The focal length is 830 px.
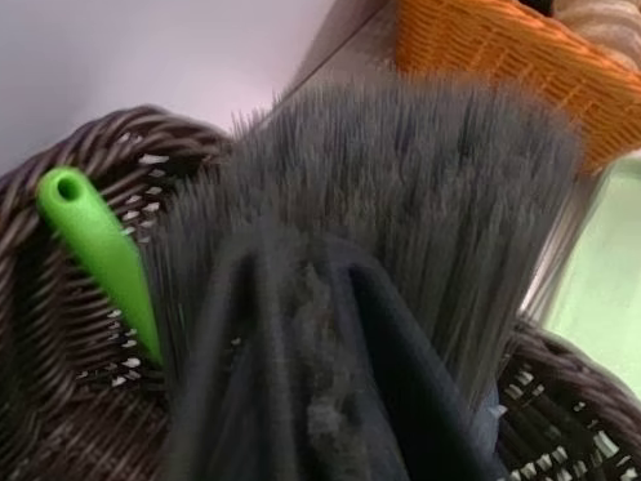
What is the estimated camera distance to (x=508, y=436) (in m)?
0.255

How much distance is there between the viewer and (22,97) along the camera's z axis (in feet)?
0.686

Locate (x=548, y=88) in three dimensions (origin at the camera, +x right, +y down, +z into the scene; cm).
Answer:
(11.2, -7.5, 43.3)

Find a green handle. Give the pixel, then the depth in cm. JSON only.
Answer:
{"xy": [102, 245], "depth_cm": 20.8}

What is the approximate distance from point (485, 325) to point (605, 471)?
0.408 ft

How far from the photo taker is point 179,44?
288mm

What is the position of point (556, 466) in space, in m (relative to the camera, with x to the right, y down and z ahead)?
(0.068, 0.066, 0.247)

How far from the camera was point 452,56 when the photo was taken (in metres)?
0.450

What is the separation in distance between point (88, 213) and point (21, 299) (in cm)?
3.7

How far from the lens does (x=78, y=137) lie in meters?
0.238

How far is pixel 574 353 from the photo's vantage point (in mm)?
249

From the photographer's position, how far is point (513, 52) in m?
0.426

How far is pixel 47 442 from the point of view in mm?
271

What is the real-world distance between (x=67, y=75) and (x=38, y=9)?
0.032m
